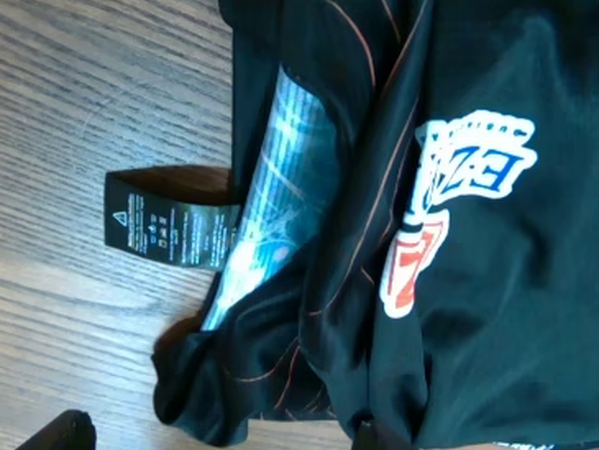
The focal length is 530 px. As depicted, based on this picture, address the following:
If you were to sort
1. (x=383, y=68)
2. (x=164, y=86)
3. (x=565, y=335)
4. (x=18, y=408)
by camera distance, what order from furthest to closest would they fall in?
(x=18, y=408) → (x=565, y=335) → (x=164, y=86) → (x=383, y=68)

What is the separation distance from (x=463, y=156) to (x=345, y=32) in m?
0.042

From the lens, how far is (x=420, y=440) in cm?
19.8

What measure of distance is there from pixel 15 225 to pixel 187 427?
9.7 centimetres

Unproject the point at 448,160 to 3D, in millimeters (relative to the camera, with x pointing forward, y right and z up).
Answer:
(135, 35, 15)

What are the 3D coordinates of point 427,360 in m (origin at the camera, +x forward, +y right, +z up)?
(0.182, 0.042, -0.045)

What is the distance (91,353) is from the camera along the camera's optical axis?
0.713 feet

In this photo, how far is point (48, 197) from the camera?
0.562ft

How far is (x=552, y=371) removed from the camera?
20.1 centimetres

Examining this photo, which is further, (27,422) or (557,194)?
(27,422)

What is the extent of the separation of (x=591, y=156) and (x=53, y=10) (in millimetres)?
146

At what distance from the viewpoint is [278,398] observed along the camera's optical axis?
0.185 m

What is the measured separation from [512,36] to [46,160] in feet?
0.440

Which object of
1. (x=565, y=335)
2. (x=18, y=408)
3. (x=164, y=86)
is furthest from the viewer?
(x=18, y=408)

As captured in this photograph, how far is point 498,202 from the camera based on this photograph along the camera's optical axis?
0.153 metres

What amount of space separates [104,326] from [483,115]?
0.518ft

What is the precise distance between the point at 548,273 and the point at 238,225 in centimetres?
9.6

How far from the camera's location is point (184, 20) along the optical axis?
14.2 cm

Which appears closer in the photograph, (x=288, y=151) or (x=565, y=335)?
(x=288, y=151)

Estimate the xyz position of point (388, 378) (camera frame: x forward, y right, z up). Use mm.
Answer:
(167, 27, -47)

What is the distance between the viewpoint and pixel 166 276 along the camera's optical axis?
0.636ft

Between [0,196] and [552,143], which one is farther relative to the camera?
[0,196]

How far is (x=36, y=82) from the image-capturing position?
5.85 inches
